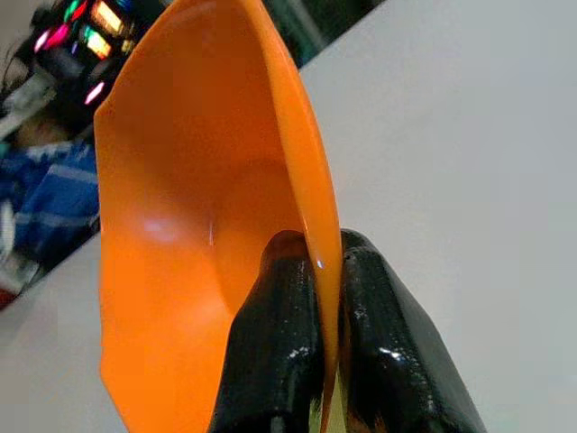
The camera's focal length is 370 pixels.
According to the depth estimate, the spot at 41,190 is 0.837m from the camera.
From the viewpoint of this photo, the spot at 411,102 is 0.314m away.
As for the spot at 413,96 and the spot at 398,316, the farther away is the spot at 413,96.
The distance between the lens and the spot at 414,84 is 0.330m.
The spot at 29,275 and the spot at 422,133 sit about 0.966m from each other.
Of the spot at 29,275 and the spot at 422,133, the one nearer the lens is the spot at 422,133.
